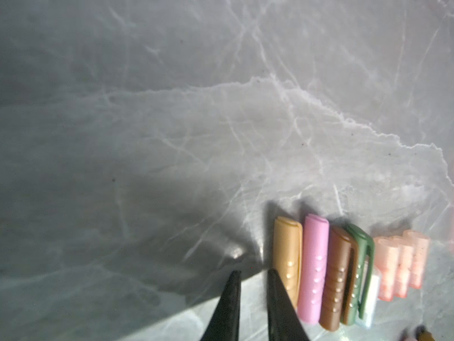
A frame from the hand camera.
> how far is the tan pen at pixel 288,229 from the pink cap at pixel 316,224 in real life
Roughly 0.7in in a straight line.
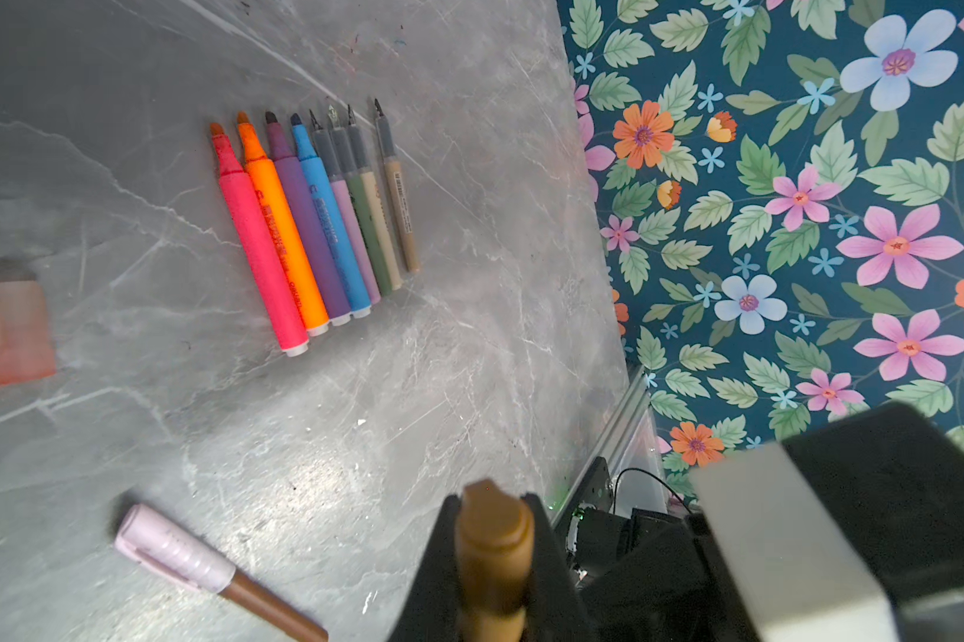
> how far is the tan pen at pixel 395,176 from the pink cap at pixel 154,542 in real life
Roughly 9.2in in a straight line.
